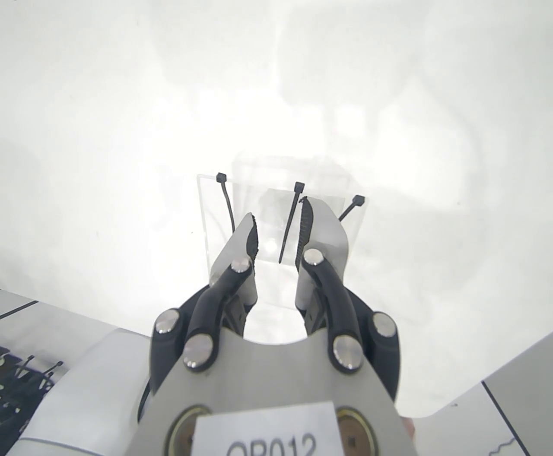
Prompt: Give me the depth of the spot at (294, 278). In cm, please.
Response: 18.4

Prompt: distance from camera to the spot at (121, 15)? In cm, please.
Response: 11.4

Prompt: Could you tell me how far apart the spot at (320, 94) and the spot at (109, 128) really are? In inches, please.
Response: 6.3

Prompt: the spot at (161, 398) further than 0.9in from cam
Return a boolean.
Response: True

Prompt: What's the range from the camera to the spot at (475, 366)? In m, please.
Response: 0.192

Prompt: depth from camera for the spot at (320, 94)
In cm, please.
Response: 11.5

